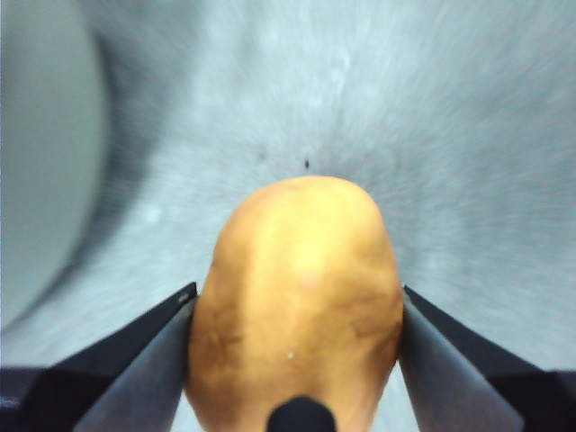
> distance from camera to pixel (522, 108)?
Pixel (522, 108) sits about 20.1cm away.
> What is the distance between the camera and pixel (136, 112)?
22.9cm from the camera.
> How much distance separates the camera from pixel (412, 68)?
About 21.0cm from the camera.
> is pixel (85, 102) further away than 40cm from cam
No.
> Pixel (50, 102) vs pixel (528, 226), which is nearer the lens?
Pixel (50, 102) is closer.
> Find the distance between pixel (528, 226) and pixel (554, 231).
Somewhere around 1.2cm.
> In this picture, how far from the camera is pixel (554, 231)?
19.4cm.
